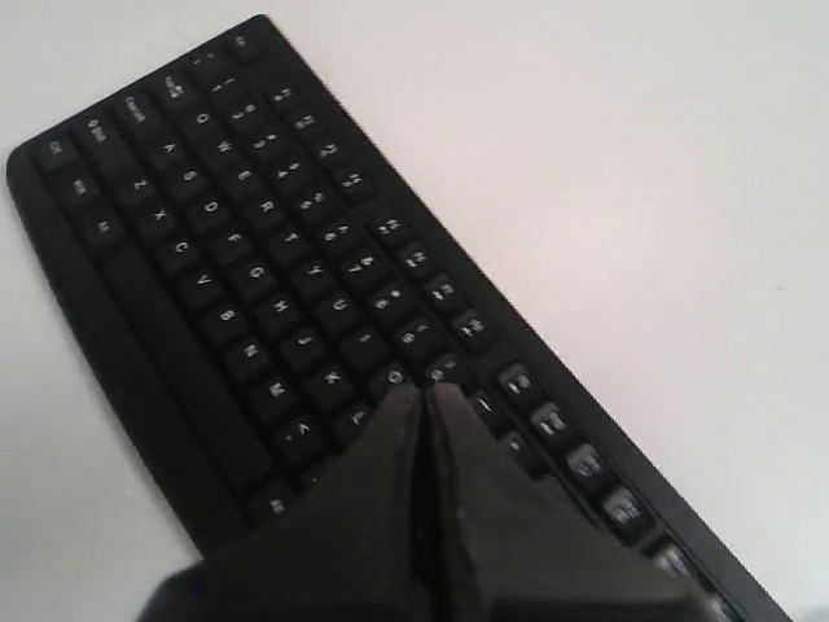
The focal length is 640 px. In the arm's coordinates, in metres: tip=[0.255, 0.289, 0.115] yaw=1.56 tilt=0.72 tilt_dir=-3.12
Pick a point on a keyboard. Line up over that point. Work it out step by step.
Keyboard: at (251, 277)
Spot straight below the gripper: (419, 497)
Offset right in the image ≈ -0.069 m
Offset up in the image ≈ 0.084 m
Image right, in the arm's axes = (cos(yaw), sin(yaw)) = (cos(1.56), sin(1.56)) = (0.011, 1.000)
Image up, in the arm's axes = (-sin(yaw), cos(yaw)) = (-1.000, 0.011)
Move = offset right × image right + offset up × image up = -0.069 × (0.011, 1.000) + 0.084 × (-1.000, 0.011) = (-0.085, -0.068) m
Target = tip + move = (0.255, 0.289) + (-0.085, -0.068) = (0.170, 0.221) m
Distance to move = √((-0.085)² + (-0.068)²) = 0.109 m
Lined up before the move (within 0.02 m)? 0.109 ≥ 0.02, so no
